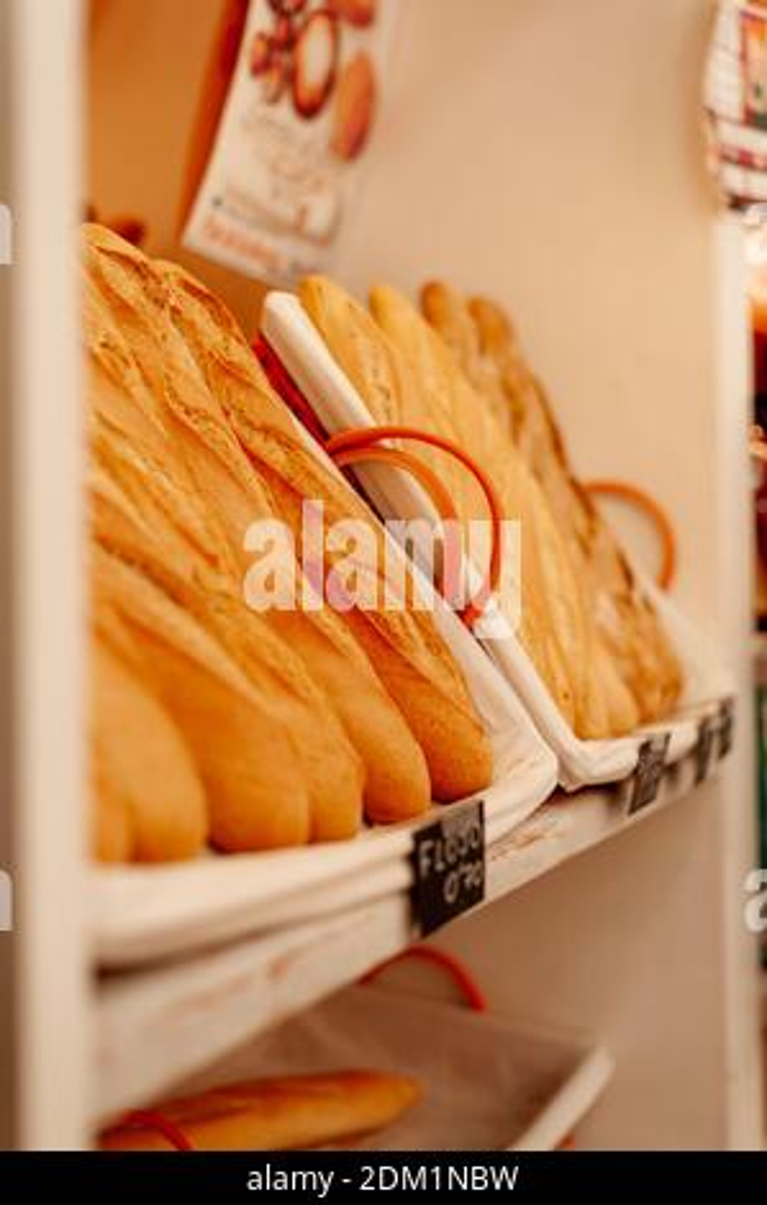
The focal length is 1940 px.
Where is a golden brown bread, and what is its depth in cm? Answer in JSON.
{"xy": [239, 511], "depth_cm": 110.9}
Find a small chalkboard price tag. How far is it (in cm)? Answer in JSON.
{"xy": [450, 867], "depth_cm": 106.0}
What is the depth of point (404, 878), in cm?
100.8
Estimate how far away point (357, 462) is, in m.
1.303
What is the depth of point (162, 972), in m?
0.849
